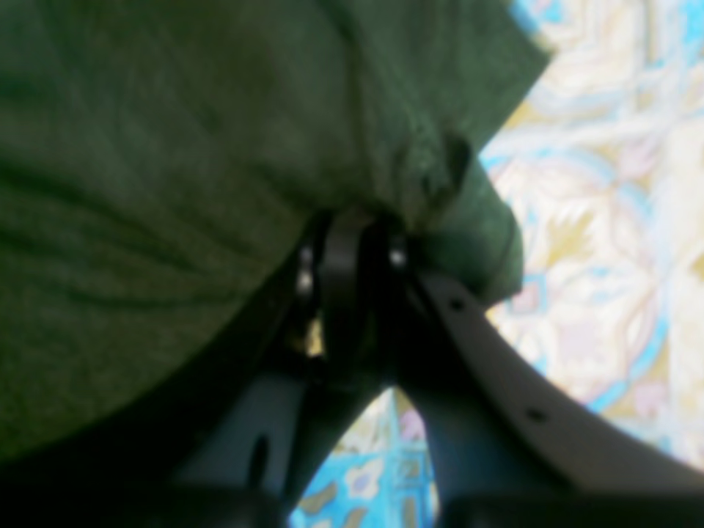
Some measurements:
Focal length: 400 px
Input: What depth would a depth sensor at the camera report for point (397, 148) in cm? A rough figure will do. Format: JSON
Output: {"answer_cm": 11}
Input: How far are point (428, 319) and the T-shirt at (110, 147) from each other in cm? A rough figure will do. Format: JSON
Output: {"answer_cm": 11}
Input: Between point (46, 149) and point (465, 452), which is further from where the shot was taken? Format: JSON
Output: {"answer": "point (46, 149)"}
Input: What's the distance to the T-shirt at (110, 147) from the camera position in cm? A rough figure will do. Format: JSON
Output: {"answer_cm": 12}
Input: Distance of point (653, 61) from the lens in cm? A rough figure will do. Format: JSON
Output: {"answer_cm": 12}
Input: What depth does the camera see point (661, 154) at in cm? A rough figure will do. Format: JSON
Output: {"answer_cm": 12}
